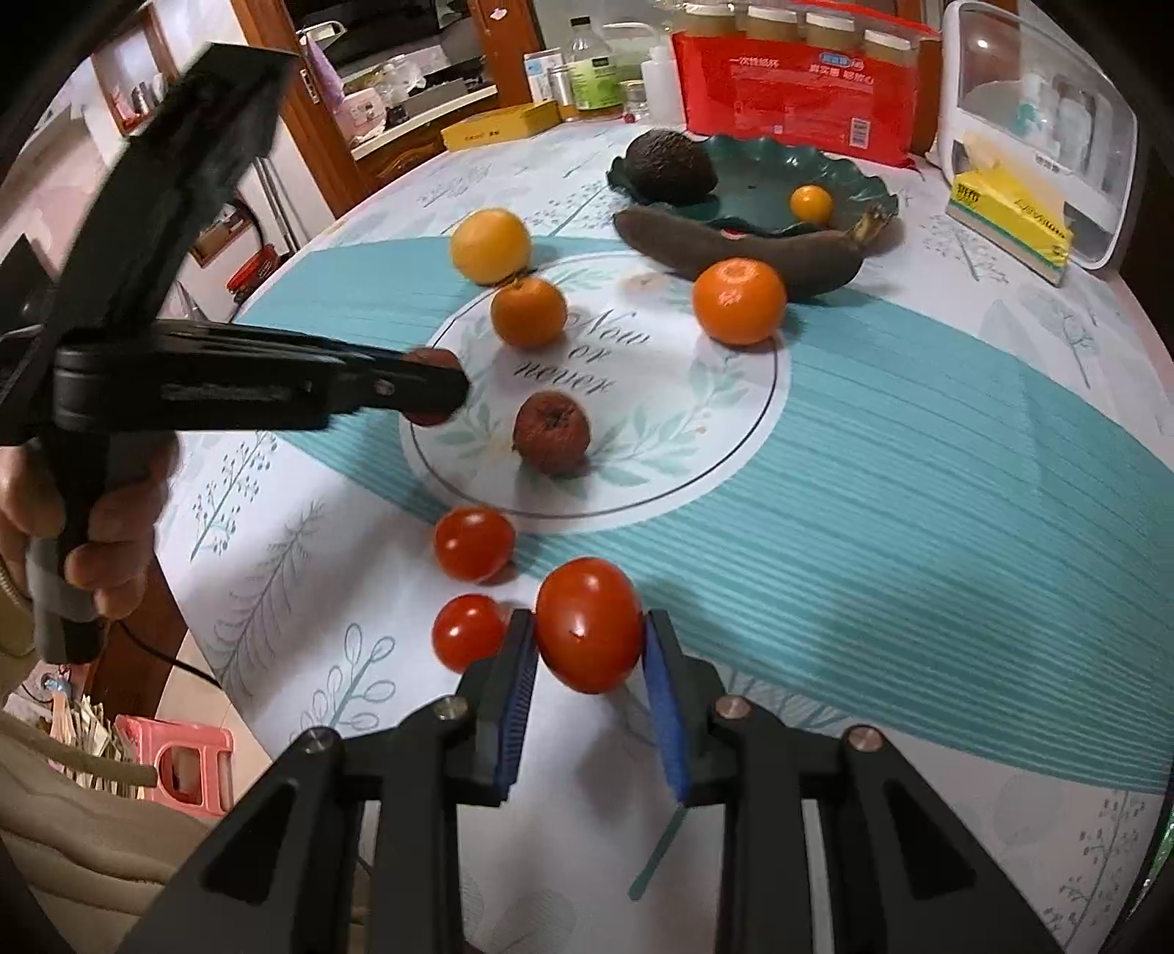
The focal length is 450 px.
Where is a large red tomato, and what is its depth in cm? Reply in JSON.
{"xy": [588, 624], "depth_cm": 11.0}
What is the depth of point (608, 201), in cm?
31.3
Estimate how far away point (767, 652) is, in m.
0.133
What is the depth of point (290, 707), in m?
0.150
